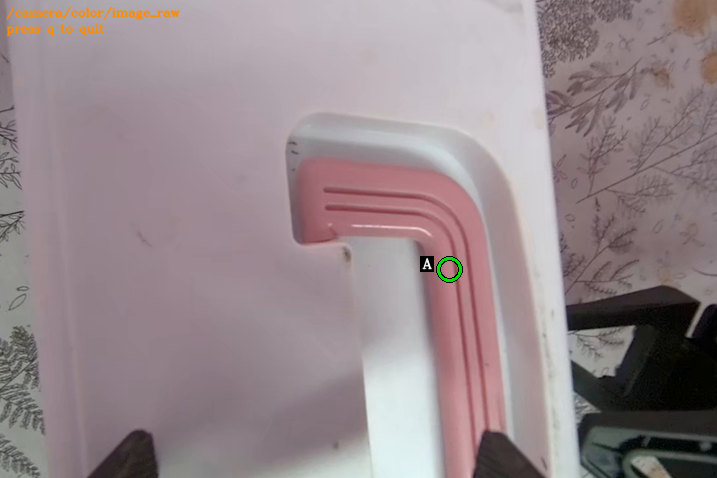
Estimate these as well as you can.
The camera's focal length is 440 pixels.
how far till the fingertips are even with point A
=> 40 millimetres
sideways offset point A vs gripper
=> right 38 millimetres
